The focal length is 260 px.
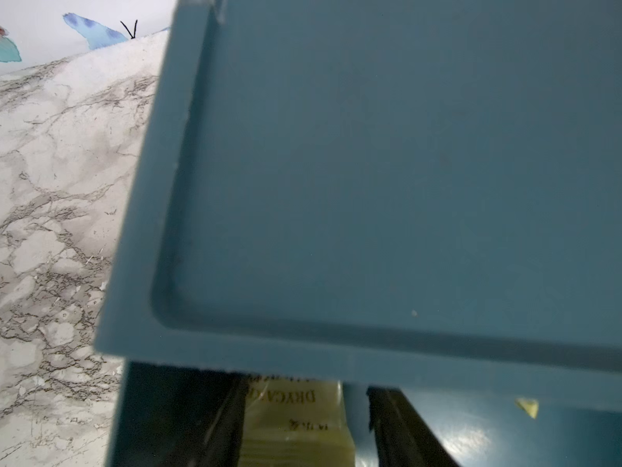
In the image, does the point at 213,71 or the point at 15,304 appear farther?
the point at 15,304

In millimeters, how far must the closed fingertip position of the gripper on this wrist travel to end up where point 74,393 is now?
300

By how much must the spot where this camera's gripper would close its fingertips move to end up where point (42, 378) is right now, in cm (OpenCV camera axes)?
(-27.2, 8.5, 16.2)

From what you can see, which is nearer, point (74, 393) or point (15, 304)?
point (74, 393)

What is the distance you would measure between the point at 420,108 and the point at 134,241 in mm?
76

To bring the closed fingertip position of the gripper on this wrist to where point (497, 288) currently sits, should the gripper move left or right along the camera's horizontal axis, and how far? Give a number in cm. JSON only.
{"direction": "right", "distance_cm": 4.0}

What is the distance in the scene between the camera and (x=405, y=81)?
2.80 inches

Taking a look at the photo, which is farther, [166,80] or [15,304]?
[15,304]

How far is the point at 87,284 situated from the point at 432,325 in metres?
0.352

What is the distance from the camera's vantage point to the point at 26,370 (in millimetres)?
259

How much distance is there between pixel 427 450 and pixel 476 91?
0.276 ft

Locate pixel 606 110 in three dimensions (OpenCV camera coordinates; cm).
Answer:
(7.2, -2.8, 6.6)

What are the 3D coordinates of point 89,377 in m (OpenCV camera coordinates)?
(-0.223, 0.136, 0.256)

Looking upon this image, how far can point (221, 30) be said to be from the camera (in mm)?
75

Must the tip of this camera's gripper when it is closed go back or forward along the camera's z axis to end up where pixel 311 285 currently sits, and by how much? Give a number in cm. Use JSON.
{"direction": "back", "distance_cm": 3.9}

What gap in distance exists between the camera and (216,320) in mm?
54

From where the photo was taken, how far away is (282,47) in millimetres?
74

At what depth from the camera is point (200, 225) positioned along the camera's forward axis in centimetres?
5.9

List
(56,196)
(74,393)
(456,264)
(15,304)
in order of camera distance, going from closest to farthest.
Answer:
1. (456,264)
2. (74,393)
3. (15,304)
4. (56,196)

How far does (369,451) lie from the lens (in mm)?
107

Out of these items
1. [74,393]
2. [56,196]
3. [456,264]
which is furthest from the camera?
[56,196]

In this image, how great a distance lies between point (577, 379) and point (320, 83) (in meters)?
0.083

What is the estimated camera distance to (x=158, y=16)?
0.344 meters

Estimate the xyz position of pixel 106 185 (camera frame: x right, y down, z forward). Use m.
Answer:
(-0.242, -0.054, 0.305)

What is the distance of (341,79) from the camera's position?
0.071 metres

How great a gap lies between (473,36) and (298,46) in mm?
48
